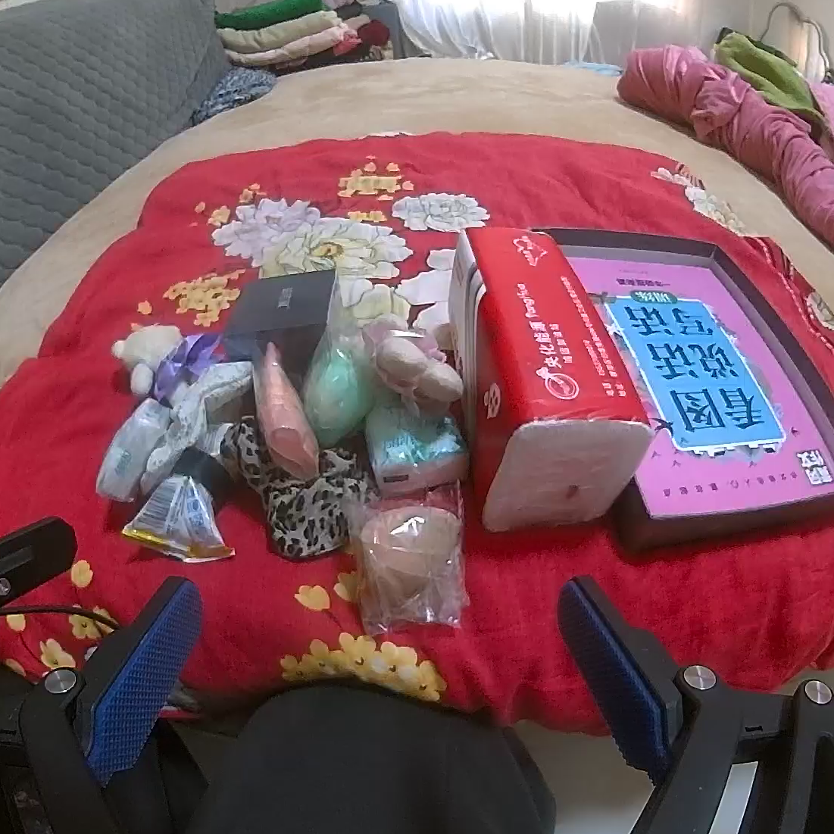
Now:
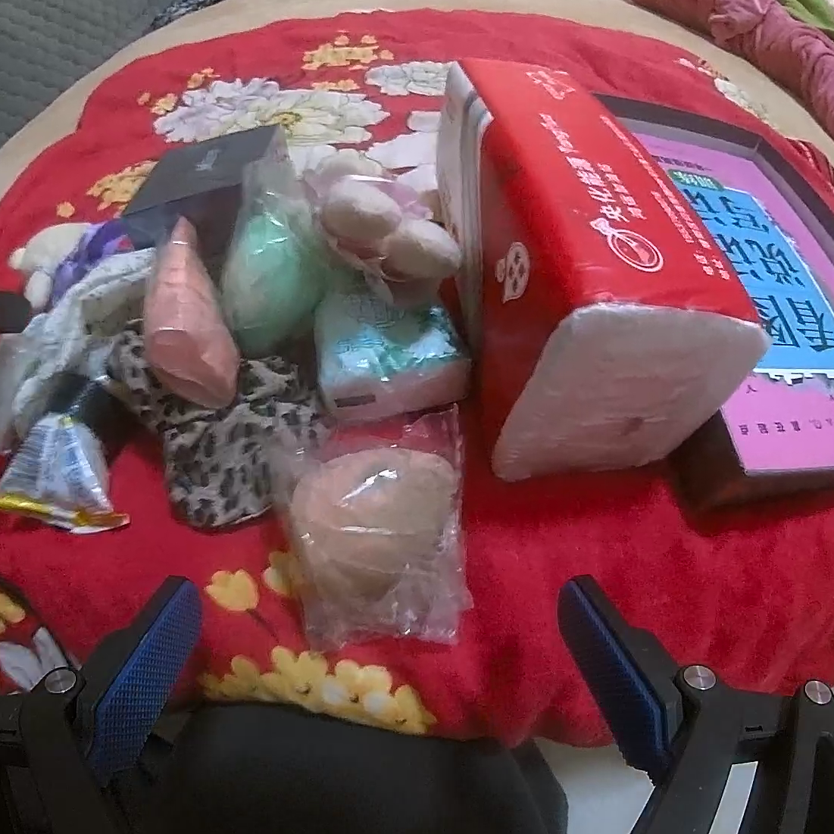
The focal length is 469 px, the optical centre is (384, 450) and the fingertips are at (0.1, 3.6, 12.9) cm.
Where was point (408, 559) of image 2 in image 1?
[431, 569]
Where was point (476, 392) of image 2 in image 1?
[472, 473]
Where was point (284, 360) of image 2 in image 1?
[348, 451]
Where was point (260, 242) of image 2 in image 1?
[334, 372]
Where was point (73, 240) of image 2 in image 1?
[170, 343]
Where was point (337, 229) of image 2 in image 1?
[387, 369]
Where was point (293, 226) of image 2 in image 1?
[351, 357]
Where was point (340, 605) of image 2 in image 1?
[388, 601]
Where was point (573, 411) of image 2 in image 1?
[528, 484]
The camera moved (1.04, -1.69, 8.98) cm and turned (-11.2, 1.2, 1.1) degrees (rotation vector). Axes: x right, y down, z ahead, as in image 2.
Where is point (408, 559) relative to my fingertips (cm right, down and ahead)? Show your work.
Same point in image 1: (431, 569)
Lens distortion: small
Corrected for the turn = (431, 569) rotated by (11.2, -1.2, -1.1) degrees = (421, 474)
Parallax in y = 474 - 559 = -85 px
Pixels from centre = 474 - 450 = 24 px
Depth = (focal length * move down - pixels from centre * move ahead) / parallax = (469 * (-1.69) - 24 * 8.98) / (-85) = (-792.61 - 215.52) / (-85) = -1008.13 / (-85) = 11.9 cm
Right of the camera = (x - centre x) * depth / focal length = (408 - 384) * 11.9 / 469 = 0.6 cm
Down from the camera = (y - centre y) * depth / focal length = (559 - 450) * 11.9 / 469 = 2.8 cm
Offset = (right, down, depth) - fingertips = (0.6, 2.8, 11.9) - (0.1, 3.6, 12.9) = (0.5, -0.8, -1.0) cm
Is that point where the fingertips would close? maybe
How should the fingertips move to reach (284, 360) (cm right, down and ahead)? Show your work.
Same point in image 1: (348, 451)
Lens distortion: small
Corrected for the turn = (348, 451) rotated by (11.2, -1.2, -1.1) degrees = (336, 359)
Parallax in x = 336 - 284 = 52 px
Pixels from centre = 336 - 384 = -48 px
Depth = (focal length * move right - pixels from centre * move ahead) / parallax = (469 * 1.04 - (-48) * 8.98) / 52 = (487.76 - (-431.04)) / 52 = 918.8 / 52 = 17.7 cm
Right of the camera: about -3.9 cm
Down from the camera: about -3.5 cm
Offset = (right, down, depth) - fingertips = (-3.9, -3.5, 17.7) - (0.1, 3.6, 12.9) = (-4.0, -7.1, 4.8) cm
Is that point where the fingertips would close? no
